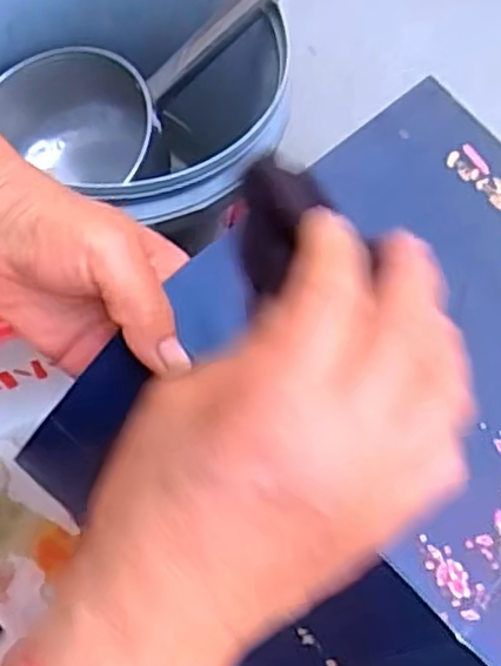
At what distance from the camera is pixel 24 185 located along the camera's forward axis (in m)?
0.31

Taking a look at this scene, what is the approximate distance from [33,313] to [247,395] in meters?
0.15

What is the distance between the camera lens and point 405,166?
485 mm

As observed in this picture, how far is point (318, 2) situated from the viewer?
92.7 centimetres

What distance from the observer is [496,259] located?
0.50 metres

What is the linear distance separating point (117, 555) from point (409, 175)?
0.33 metres

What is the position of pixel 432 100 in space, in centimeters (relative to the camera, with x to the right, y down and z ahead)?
(11.8, -15.7, 54.7)

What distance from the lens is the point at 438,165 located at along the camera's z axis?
510 mm

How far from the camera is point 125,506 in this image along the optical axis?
0.23m

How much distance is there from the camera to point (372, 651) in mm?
351

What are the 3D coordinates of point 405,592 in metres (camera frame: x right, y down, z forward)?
(0.058, 0.101, 0.322)

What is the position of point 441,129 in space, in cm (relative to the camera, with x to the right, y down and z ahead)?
(12.0, -13.3, 52.8)

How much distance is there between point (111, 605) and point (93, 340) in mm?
149

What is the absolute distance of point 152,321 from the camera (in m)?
0.30

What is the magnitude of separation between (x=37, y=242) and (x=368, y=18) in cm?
72.0

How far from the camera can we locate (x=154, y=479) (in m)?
0.23
